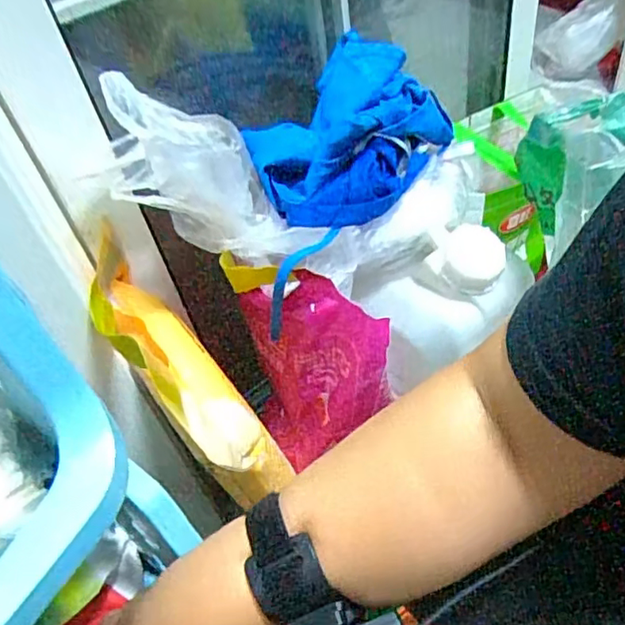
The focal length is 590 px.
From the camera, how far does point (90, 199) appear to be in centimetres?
57.2

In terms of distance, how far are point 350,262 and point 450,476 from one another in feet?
1.205

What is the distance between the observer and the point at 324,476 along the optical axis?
0.301 m

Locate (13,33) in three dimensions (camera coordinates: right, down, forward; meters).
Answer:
(-0.212, -0.193, 0.503)

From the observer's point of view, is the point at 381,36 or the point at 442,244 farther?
the point at 381,36

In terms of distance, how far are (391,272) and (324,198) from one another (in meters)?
0.102

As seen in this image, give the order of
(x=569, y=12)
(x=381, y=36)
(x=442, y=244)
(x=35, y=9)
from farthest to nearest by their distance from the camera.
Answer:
(x=569, y=12), (x=381, y=36), (x=442, y=244), (x=35, y=9)

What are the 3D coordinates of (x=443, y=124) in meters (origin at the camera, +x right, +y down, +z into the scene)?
(0.148, -0.202, 0.689)

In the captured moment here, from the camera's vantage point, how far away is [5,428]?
0.848ft

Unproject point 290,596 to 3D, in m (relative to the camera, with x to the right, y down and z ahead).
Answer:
(-0.012, 0.142, 0.280)

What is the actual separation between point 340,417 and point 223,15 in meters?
0.441

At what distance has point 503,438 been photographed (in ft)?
0.896

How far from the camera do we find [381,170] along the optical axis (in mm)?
639

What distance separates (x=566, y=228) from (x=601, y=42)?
1.101 m

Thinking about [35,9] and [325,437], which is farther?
[325,437]

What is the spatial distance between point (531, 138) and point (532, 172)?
0.043 meters

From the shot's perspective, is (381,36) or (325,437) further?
(381,36)

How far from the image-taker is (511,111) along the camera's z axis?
837 mm

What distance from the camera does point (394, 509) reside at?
270mm

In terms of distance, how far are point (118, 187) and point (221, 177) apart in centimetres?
9.4

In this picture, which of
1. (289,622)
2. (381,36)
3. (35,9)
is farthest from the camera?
(381,36)

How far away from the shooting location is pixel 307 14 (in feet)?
2.456

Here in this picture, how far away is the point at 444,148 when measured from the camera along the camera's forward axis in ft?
2.251
